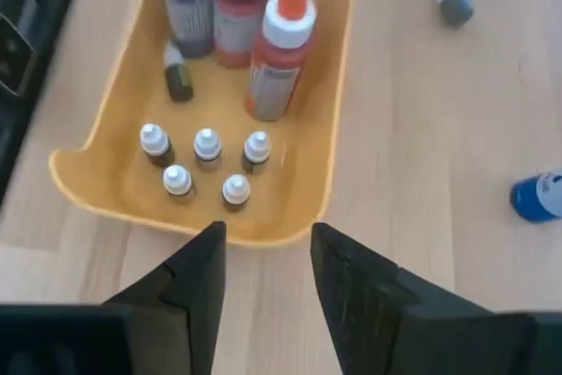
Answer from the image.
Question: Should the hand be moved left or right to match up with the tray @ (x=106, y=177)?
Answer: Left

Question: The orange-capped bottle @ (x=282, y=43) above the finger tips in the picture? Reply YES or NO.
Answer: YES

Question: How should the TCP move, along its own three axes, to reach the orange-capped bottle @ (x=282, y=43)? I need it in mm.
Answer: Right by 14 millimeters, up by 64 millimeters and forward by 104 millimeters

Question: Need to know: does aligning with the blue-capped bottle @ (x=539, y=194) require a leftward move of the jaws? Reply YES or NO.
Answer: NO

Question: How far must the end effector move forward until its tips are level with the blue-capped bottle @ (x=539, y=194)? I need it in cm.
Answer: 12.1 centimeters

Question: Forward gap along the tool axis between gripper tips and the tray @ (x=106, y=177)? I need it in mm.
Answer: 109 millimeters

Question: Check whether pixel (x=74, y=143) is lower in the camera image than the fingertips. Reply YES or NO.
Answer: NO

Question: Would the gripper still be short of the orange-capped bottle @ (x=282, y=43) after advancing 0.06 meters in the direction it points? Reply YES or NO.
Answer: YES

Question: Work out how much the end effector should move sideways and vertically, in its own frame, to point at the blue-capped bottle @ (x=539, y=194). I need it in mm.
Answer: Right by 200 millimeters and down by 31 millimeters

